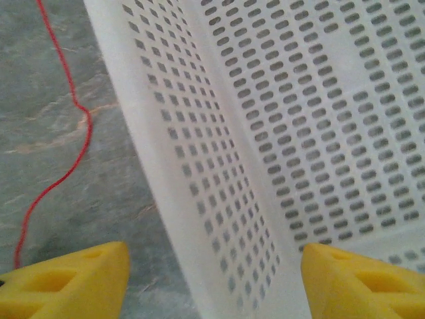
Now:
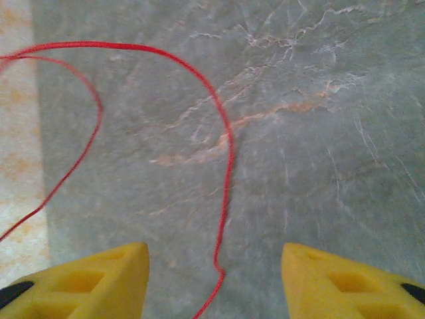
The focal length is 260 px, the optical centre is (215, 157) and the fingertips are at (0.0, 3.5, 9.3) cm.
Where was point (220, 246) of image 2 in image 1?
[80, 210]
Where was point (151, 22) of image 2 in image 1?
[10, 31]
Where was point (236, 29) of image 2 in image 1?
[89, 48]
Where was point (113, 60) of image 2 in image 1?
out of view
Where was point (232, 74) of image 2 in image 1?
[86, 77]
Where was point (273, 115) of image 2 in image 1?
[116, 105]
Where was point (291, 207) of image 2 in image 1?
[131, 163]
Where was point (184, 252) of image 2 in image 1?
[46, 228]
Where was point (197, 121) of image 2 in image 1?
[57, 112]
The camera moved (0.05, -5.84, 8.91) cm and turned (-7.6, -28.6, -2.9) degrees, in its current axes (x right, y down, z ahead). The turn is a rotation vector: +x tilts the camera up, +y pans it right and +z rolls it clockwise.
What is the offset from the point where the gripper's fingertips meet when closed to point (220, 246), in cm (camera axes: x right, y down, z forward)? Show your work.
Same point in image 1: (80, 210)
Lens distortion: small
Without the rotation = (80, 210) rotated by (7.6, 28.6, 2.9) degrees = (220, 167)
Disparity in y = 167 - 246 = -79 px
Pixels from centre = 167 - 157 = 10 px
Depth = (focal length * move down - pixels from centre * move ahead) / disparity = (260 * (-5.84) - 10 * 8.91) / (-79) = (-1518.4 - 89.1) / (-79) = -1607.5 / (-79) = 20.3 cm
Right of the camera = (x - centre x) * depth / focal length = (220 - 215) * 20.3 / 260 = 0.4 cm
Down from the camera = (y - centre y) * depth / focal length = (246 - 157) * 20.3 / 260 = 6.9 cm
From the fingertips = (right, down, depth) - fingertips = (0.4, 6.9, 20.3) - (0.0, 3.5, 9.3) = (0.4, 3.4, 11.0) cm
Would closing now pinch that exact spot? no
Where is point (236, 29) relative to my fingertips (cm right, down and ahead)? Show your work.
Same point in image 1: (89, 48)
Lens distortion: small
Without the rotation = (89, 48) rotated by (7.6, 28.6, 2.9) degrees = (231, 15)
Disparity in y = 15 - 29 = -14 px
Pixels from centre = 15 - 157 = -142 px
Depth = (focal length * move down - pixels from centre * move ahead) / disparity = (260 * (-5.84) - (-142) * 8.91) / (-14) = (-1518.4 - (-1265.22)) / (-14) = -253.18 / (-14) = 18.1 cm
Right of the camera = (x - centre x) * depth / focal length = (236 - 215) * 18.1 / 260 = 1.5 cm
Down from the camera = (y - centre y) * depth / focal length = (29 - 157) * 18.1 / 260 = -8.9 cm
From the fingertips = (right, down, depth) - fingertips = (1.5, -8.9, 18.1) - (0.0, 3.5, 9.3) = (1.5, -12.4, 8.8) cm
Would closing now pinch that exact spot? no
